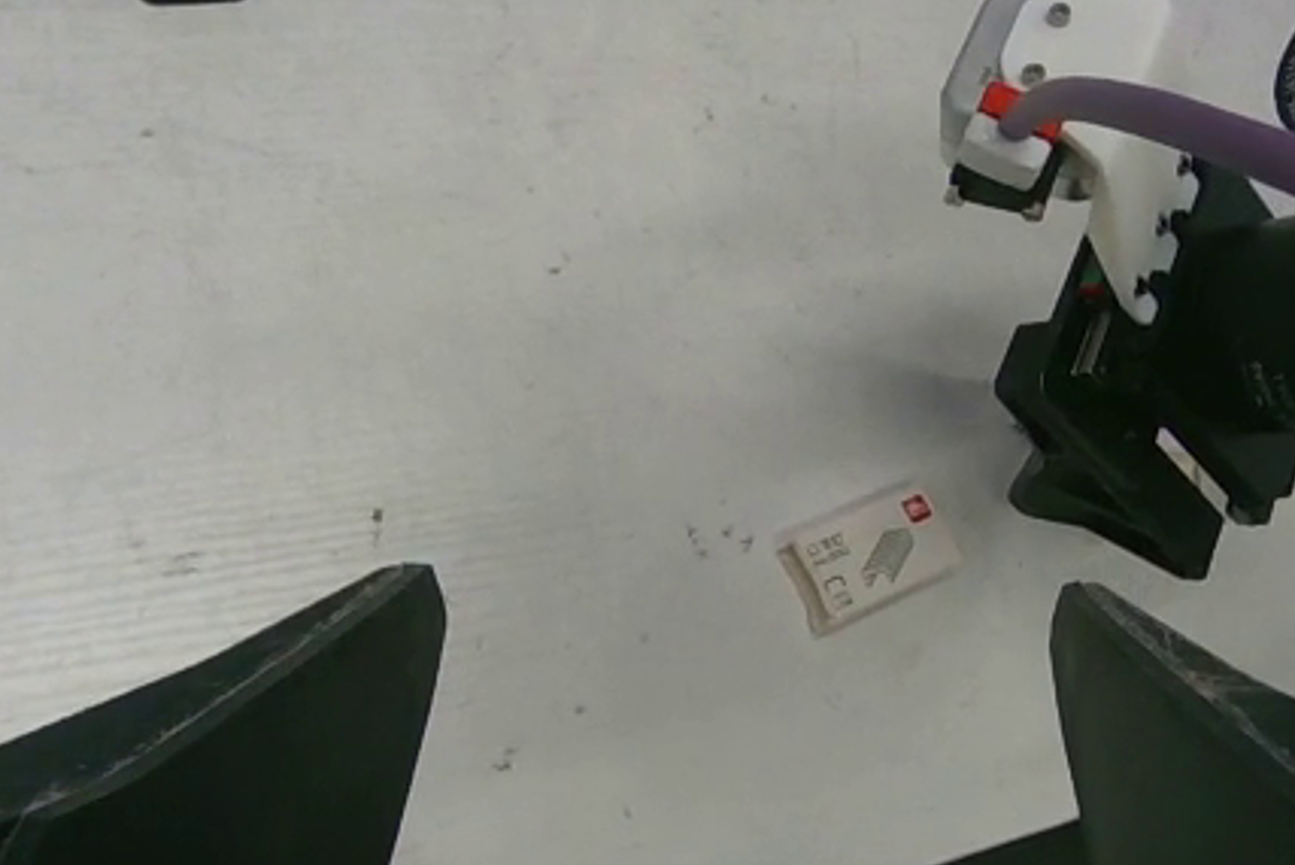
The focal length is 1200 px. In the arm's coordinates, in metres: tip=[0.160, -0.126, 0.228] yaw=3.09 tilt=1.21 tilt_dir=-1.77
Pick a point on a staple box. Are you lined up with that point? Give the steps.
Staple box: at (862, 559)
Spot straight below the gripper: (496, 729)
Error right in the image ≈ 0.108 m
Error up in the image ≈ 0.057 m
Image right, in the arm's axes = (cos(yaw), sin(yaw)) = (cos(3.09), sin(3.09)) = (-0.999, 0.052)
Image up, in the arm's axes = (-sin(yaw), cos(yaw)) = (-0.052, -0.999)
Move = error right × image right + error up × image up = 0.108 × (-0.999, 0.052) + 0.057 × (-0.052, -0.999) = (-0.111, -0.051) m
Goal = tip + move = (0.160, -0.126) + (-0.111, -0.051) = (0.049, -0.177) m
Distance to move = √((-0.111)² + (-0.051)²) = 0.122 m
Lined up (within 0.02 m)? 0.122 ≥ 0.02, so no
